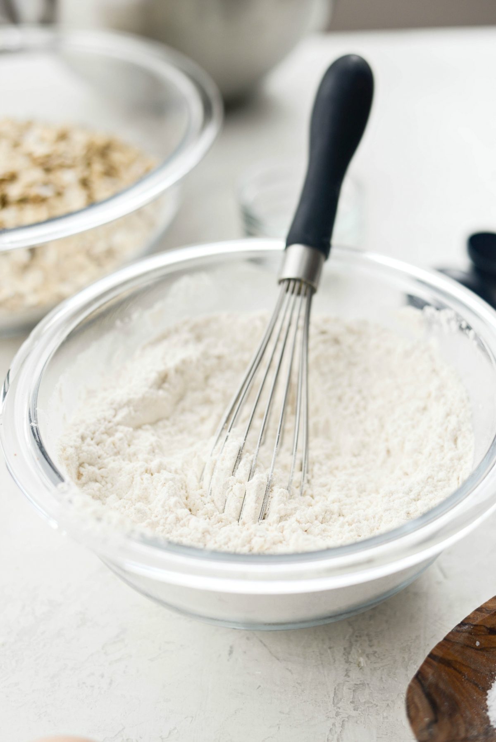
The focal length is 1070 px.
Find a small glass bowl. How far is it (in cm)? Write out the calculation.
Location: (282, 202)
Edge pixels: (239, 191), (362, 216)
Size in pixels = √((362 - 239)² + (216 - 191)²) = 126 px
True size ≈ 7.0 cm
Depth = focal length × true size / size in pixels = 1070 × 7.0 / 126 = 59.4 cm
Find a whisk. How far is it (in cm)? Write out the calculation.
Location: (297, 284)
Edge pixels: (238, 518), (353, 58)
Size in pixels = √((353 - 238)² + (518 - 58)²) = 474 px
True size ≈ 19.7 cm
Depth = focal length × true size / size in pixels = 1070 × 19.7 / 474 = 44.5 cm
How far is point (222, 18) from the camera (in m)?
0.62
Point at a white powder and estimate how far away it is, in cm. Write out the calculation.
Location: (352, 435)
Edge pixels: (61, 447), (471, 429)
Size in pixels = √((471 - 61)² + (447 - 429)²) = 410 px
True size ≈ 16.4 cm
Depth = focal length × true size / size in pixels = 1070 × 16.4 / 410 = 42.8 cm
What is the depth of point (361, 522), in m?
0.39
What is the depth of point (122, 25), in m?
0.64
